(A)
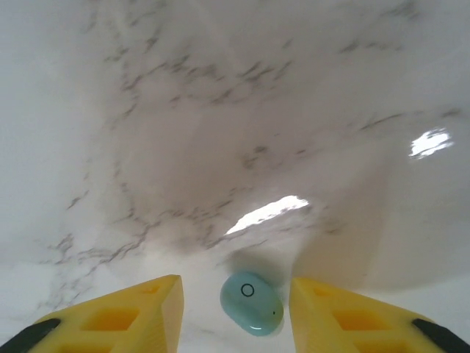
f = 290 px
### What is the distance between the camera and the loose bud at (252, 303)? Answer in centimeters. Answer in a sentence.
That's 9.4 centimetres.

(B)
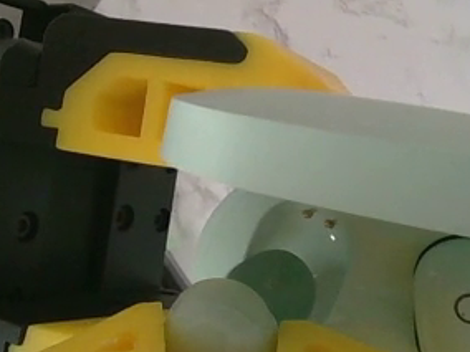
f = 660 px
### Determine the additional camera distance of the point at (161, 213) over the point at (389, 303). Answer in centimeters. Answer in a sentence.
That's about 6.3 centimetres.

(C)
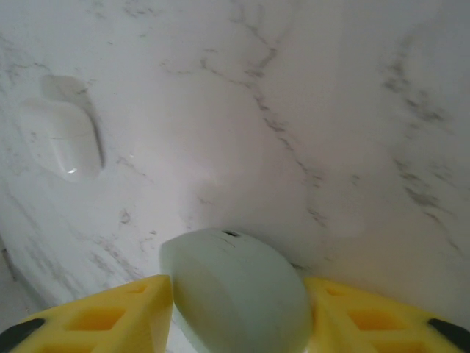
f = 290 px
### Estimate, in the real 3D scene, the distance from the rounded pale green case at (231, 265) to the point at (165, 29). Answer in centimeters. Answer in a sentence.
It's about 7.9 centimetres.

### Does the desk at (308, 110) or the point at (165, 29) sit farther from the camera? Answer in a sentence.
That's the point at (165, 29).

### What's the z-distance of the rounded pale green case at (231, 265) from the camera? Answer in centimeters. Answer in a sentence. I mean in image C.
It's 8.2 centimetres away.

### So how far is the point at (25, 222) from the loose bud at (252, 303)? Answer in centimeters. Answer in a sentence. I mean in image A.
My estimate is 9.6 centimetres.

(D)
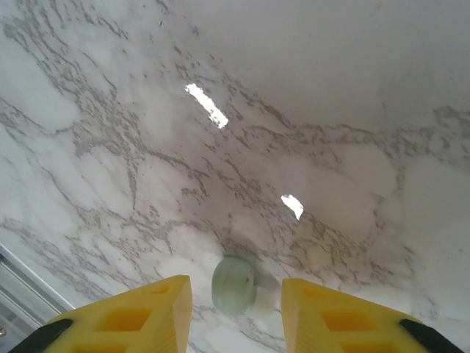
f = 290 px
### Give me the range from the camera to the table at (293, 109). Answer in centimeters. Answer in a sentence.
The table at (293, 109) sits about 7.6 centimetres away.

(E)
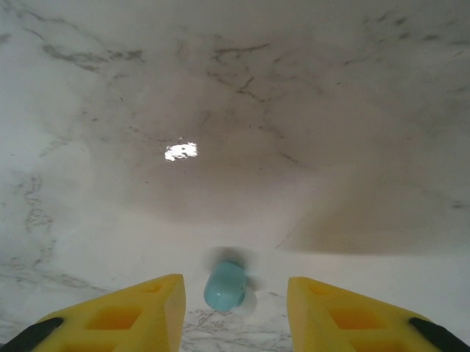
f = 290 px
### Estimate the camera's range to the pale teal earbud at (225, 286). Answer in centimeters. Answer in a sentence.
It's about 10.6 centimetres away.

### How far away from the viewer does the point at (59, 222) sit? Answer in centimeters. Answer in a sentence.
It's roughly 12.7 centimetres from the lens.

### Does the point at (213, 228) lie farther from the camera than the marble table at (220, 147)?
Yes

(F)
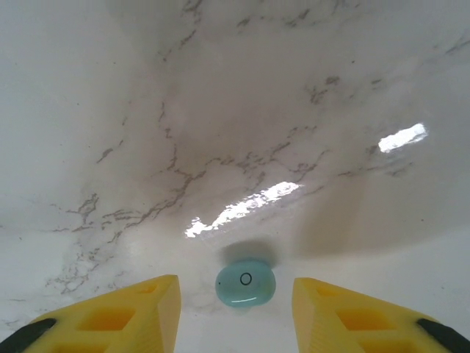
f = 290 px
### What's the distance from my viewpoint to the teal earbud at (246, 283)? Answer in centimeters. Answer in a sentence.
The teal earbud at (246, 283) sits about 10.1 centimetres away.

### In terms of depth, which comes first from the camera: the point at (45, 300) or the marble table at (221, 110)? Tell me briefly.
The marble table at (221, 110).

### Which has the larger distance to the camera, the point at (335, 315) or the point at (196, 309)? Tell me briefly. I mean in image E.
The point at (196, 309), I'd say.

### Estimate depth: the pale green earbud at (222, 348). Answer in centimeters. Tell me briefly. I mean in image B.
8.5 centimetres or so.

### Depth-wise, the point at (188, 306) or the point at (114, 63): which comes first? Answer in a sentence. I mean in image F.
It's the point at (114, 63).

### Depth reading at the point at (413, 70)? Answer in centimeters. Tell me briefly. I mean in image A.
Depth: 5.8 centimetres.

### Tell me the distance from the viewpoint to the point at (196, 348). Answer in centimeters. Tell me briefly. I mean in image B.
Somewhere near 8.6 centimetres.

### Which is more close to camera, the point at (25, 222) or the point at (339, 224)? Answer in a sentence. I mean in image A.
Pretty sure it's the point at (339, 224).

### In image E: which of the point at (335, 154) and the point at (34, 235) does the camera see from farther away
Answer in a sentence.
I'd go with the point at (34, 235).

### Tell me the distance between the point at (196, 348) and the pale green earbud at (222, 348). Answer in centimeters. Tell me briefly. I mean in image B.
Best guess: 0.4 centimetres.

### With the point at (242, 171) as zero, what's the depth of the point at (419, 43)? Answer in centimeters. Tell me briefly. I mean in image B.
Roughly 37.7 centimetres farther from the camera.

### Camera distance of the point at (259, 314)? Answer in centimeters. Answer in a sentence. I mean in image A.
It's about 9.3 centimetres away.

